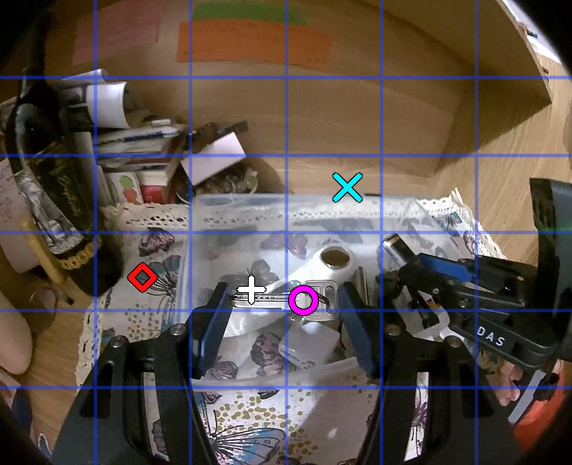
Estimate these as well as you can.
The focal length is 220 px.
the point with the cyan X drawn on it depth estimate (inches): 15.7
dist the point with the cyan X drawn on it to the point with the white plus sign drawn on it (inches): 11.0
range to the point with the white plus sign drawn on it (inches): 8.1
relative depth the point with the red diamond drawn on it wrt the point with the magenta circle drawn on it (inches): 2.6
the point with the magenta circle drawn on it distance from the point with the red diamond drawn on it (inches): 6.6
